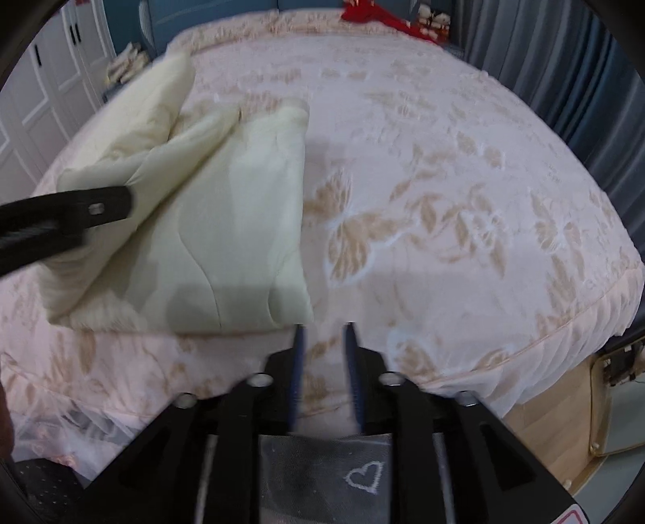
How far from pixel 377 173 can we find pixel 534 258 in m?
0.210

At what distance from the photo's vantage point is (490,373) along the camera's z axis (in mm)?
167

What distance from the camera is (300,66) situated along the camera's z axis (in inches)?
19.36

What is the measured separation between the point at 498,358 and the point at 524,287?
0.267ft

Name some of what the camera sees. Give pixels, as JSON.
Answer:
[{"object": "curtains", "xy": [564, 53]}]

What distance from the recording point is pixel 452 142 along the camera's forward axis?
313 millimetres

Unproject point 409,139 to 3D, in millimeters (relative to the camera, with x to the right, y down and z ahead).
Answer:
(122, -188, 308)

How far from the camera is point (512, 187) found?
0.880 ft

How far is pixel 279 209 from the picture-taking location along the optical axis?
0.166 m

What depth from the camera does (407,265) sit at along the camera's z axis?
20.5cm

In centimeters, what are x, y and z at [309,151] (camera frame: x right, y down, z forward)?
(-1.8, -14.9, 28.8)

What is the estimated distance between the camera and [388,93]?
1.305 ft

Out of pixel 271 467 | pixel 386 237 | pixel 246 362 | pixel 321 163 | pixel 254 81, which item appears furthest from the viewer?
pixel 254 81

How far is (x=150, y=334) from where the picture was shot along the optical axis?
17.7 centimetres

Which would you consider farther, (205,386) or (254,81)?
(254,81)

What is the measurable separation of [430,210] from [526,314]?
0.148m

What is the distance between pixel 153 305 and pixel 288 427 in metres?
0.155

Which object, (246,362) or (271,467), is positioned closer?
(271,467)
